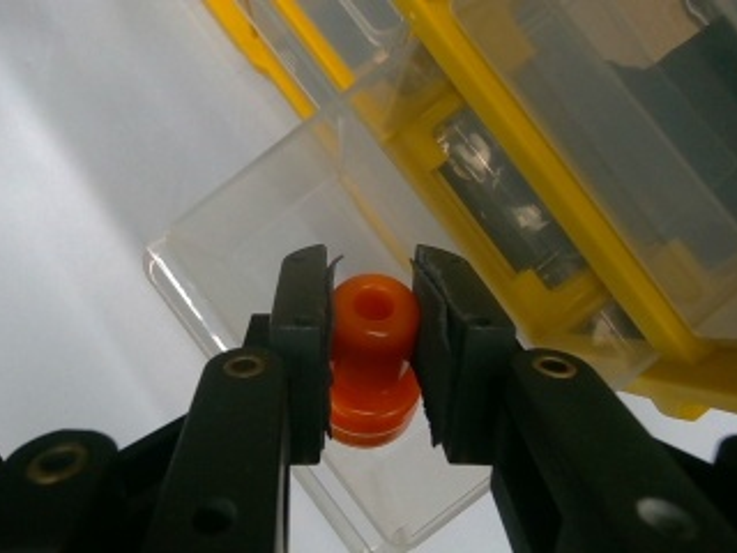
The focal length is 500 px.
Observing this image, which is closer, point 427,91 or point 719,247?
point 719,247

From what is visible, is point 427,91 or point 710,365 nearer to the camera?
point 710,365

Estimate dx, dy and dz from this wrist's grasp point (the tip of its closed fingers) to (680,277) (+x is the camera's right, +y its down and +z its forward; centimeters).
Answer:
(8.2, -0.6, 2.6)

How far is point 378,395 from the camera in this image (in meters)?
0.104

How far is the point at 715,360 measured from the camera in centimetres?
13.6

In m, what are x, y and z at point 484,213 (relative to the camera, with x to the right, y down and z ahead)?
(0.054, -0.030, 0.241)

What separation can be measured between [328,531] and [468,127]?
0.270m

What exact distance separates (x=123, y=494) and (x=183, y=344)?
11.43 inches

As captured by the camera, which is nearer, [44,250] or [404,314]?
[404,314]

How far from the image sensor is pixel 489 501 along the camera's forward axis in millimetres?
344

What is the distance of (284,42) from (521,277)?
173mm

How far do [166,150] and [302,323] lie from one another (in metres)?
0.308

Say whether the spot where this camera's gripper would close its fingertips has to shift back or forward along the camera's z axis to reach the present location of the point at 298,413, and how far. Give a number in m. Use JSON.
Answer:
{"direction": "back", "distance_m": 0.033}

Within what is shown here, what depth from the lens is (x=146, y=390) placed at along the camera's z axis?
32.9 cm

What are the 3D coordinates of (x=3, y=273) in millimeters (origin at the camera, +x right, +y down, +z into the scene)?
(-250, -2, 323)

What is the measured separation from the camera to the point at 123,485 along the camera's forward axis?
6.0 cm

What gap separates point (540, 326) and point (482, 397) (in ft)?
0.528

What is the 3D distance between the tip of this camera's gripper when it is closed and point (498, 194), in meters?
0.149

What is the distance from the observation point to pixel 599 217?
0.141 metres

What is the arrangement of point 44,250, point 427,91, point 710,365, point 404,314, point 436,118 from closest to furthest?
1. point 404,314
2. point 710,365
3. point 427,91
4. point 436,118
5. point 44,250

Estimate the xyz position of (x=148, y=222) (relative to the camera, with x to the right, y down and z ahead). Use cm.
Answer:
(-15.2, -3.7, 33.6)

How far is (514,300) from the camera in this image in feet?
0.757

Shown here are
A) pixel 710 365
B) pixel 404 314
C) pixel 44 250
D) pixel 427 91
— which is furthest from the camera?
pixel 44 250

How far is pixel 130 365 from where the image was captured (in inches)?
12.93

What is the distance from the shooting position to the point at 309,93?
0.290m

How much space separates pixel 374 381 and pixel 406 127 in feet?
0.542

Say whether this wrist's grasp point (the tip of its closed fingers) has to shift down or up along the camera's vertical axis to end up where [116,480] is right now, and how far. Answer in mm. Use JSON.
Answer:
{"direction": "down", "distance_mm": 18}
